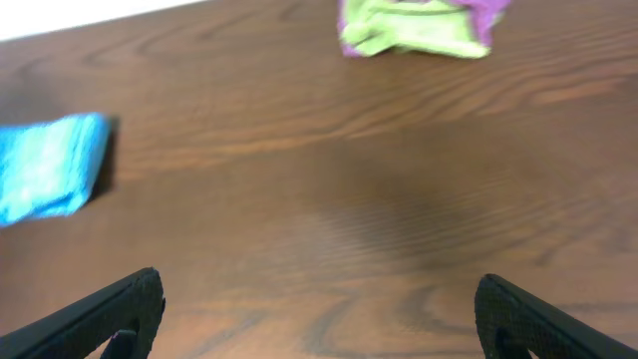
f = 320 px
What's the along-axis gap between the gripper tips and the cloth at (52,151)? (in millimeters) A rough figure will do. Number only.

284

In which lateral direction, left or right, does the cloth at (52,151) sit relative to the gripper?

left

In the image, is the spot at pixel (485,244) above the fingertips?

yes

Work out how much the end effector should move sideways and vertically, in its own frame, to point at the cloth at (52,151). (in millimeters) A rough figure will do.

left: 314 / down: 57

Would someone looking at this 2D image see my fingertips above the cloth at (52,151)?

no

